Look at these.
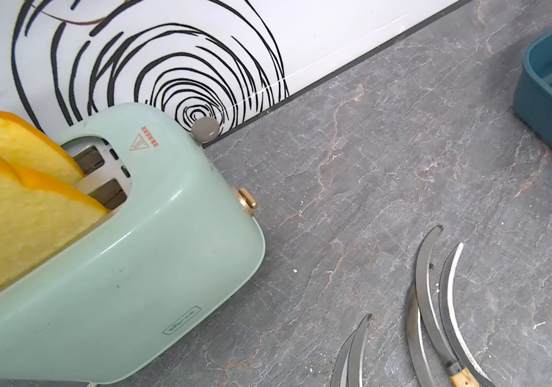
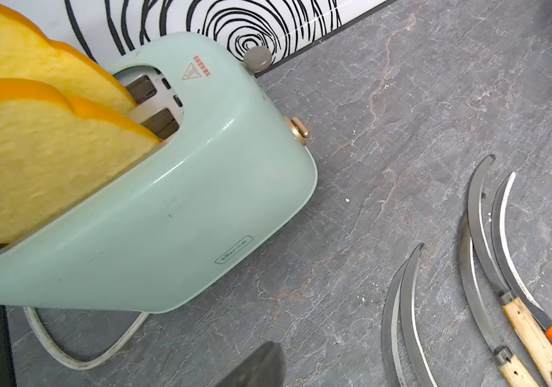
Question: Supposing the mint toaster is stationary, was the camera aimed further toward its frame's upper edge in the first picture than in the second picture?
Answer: yes

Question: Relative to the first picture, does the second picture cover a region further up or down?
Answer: down

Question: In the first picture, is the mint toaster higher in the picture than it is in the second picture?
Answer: no

